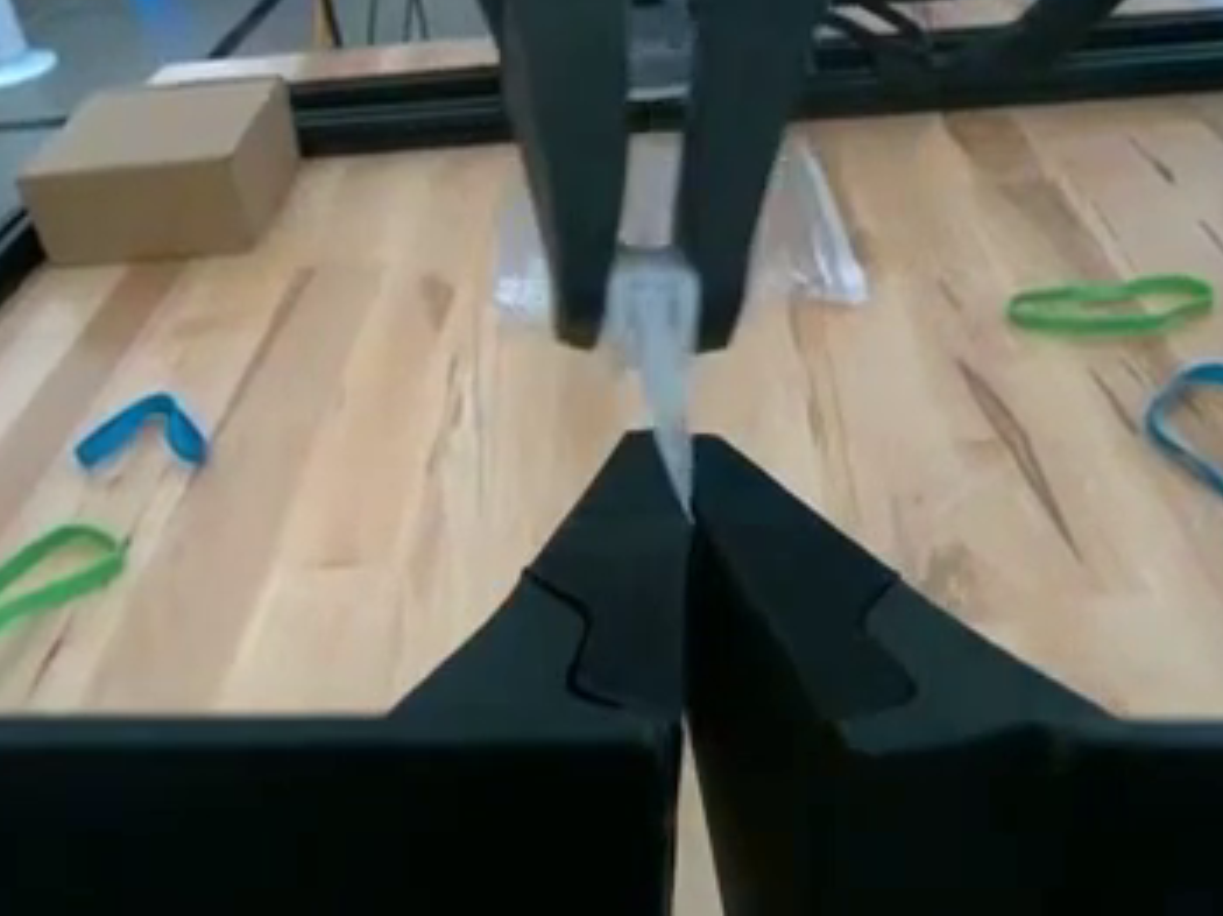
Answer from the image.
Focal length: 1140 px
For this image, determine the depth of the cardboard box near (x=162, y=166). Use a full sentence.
The cardboard box near (x=162, y=166) has a depth from the camera of 527 millimeters.
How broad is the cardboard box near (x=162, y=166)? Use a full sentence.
The width across the cardboard box near (x=162, y=166) works out to 139 millimeters.
